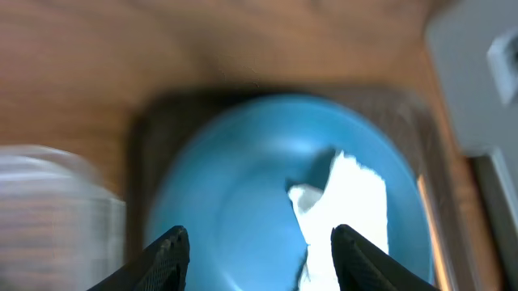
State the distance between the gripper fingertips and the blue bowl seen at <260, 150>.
Approx. 13.4 cm.

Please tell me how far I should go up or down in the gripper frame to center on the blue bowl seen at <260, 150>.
Down by 3.1 cm.

